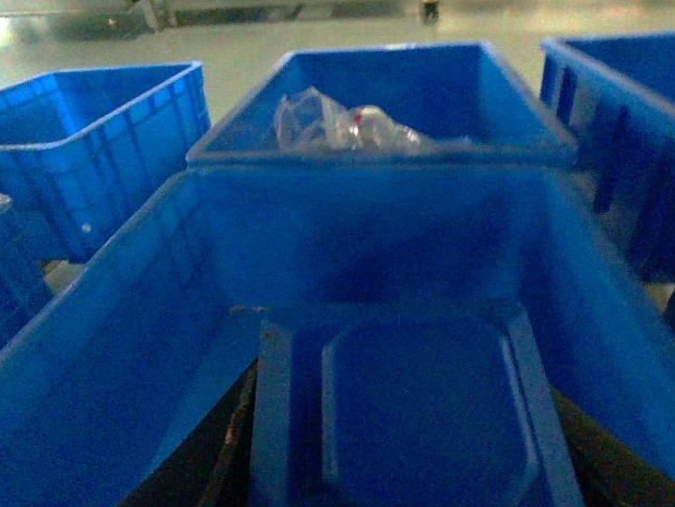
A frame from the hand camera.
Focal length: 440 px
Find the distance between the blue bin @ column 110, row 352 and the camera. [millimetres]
About 286 millimetres

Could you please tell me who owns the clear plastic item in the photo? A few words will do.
Sorry, I can't tell.

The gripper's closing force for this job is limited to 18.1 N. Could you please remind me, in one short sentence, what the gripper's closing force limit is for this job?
The closing force limit is 18.1 N.

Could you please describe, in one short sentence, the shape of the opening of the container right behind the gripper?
The opening is roughly rectangular.

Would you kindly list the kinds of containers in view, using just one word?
Bins

